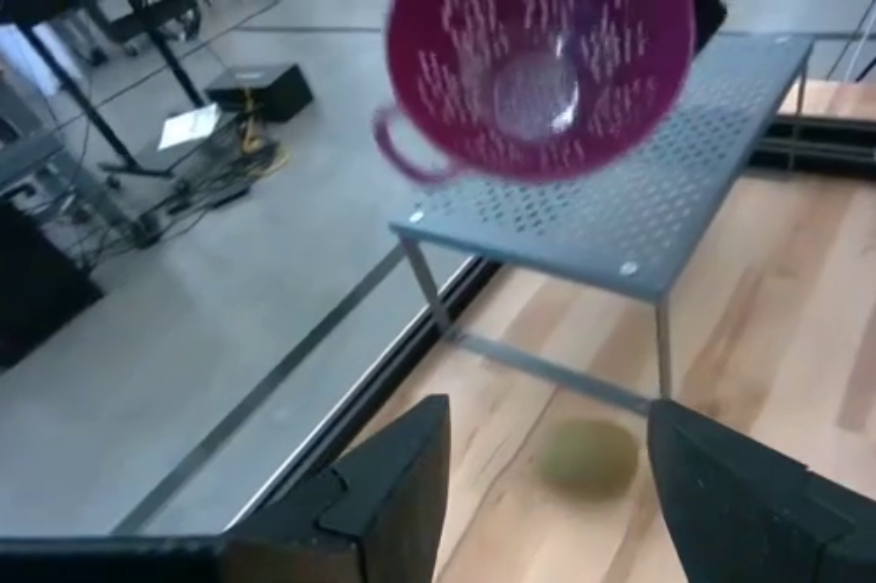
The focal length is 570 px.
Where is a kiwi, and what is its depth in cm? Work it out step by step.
Pixel: (588, 450)
Edge pixels: (539, 460), (638, 460)
Size in the image = 638 - 539 = 99 px
True size ~ 6.5 cm
Distance = focal length * true size / size in the image = 570 * 6.5 / 99 = 37.4 cm
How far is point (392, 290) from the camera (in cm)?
195.7
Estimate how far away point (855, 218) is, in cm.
50.3
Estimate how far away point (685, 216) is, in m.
0.355
